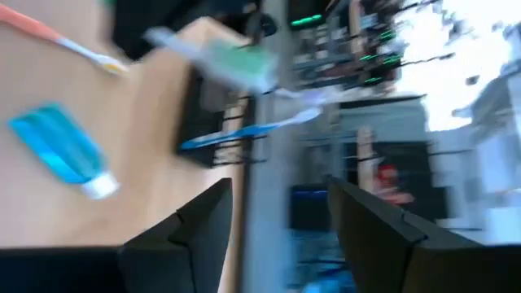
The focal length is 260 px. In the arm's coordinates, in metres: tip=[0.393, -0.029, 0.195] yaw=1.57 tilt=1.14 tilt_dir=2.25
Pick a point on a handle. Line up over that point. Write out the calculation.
Handle: pixel (24, 21)
Going straight down, the gripper lands at: (47, 198)
Gap right in the image ≈ -0.042 m
Gap up in the image ≈ 0.135 m
Image right, in the arm's axes = (cos(yaw), sin(yaw)) = (cos(1.57), sin(1.57)) = (0.001, 1.000)
Image up, in the arm's axes = (-sin(yaw), cos(yaw)) = (-1.000, 0.001)
Move = gap right × image right + gap up × image up = -0.042 × (0.001, 1.000) + 0.135 × (-1.000, 0.001) = (-0.135, -0.042) m
New position = tip + move = (0.393, -0.029) + (-0.135, -0.042) = (0.258, -0.071) m
Distance to move = √((-0.135)² + (-0.042)²) = 0.141 m
Already lined up (within 0.02 m)? 0.141 ≥ 0.02, so no
